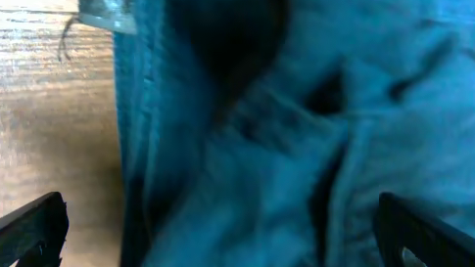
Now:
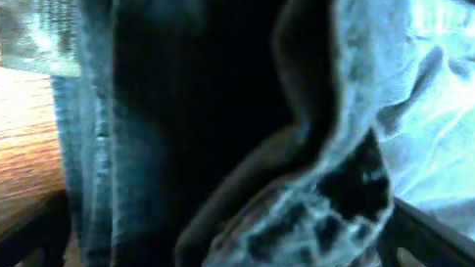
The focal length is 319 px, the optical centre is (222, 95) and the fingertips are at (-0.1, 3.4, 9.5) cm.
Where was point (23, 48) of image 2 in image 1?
[96, 8]
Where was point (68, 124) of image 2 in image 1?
[123, 74]
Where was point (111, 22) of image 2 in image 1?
out of view
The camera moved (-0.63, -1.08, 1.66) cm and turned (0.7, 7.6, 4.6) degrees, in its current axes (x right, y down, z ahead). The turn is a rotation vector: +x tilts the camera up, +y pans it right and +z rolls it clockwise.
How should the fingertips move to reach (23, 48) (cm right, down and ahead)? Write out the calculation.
In image 1: (96, 8)
Lens distortion: small
Corrected for the turn = (96, 8) rotated by (-0.7, -7.6, -4.6) degrees = (38, 19)
Disparity in y = 19 − 48 = -29 px
Pixels from centre = 19 − 95 = -76 px
Depth = (focal length × move down − pixels from centre × move ahead) ÷ disparity = (319 × (-1.08) − (-76) × 1.66) ÷ (-29) = (-344.52 − (-126.16)) ÷ (-29) = -218.36 ÷ (-29) = 7.5 cm
Right of the camera = (x − centre x) × depth ÷ focal length = (23 − 222) × 7.5 ÷ 319 = -4.7 cm
Down from the camera = (y − centre y) × depth ÷ focal length = (48 − 95) × 7.5 ÷ 319 = -1.1 cm
From the fingertips = (right, down, depth) − fingertips = (-4.7, -1.1, 7.5) − (-0.1, 3.4, 9.5) = (-4.6, -4.5, -2.0) cm
Is that point where the fingertips would close? no
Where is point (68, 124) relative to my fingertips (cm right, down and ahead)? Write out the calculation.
In image 1: (123, 74)
Lens distortion: small
Corrected for the turn = (123, 74) rotated by (-0.7, -7.6, -4.6) degrees = (73, 87)
Disparity in y = 87 − 124 = -37 px
Pixels from centre = 87 − 95 = -8 px
Depth = (focal length × move down − pixels from centre × move ahead) ÷ disparity = (319 × (-1.08) − (-8) × 1.66) ÷ (-37) = (-344.52 − (-13.28)) ÷ (-37) = -331.24 ÷ (-37) = 9.0 cm
Right of the camera = (x − centre x) × depth ÷ focal length = (68 − 222) × 9.0 ÷ 319 = -4.3 cm
Down from the camera = (y − centre y) × depth ÷ focal length = (124 − 95) × 9.0 ÷ 319 = 0.8 cm
From the fingertips = (right, down, depth) − fingertips = (-4.3, 0.8, 9.0) − (-0.1, 3.4, 9.5) = (-4.2, -2.6, -0.5) cm
Is that point where the fingertips would close? no
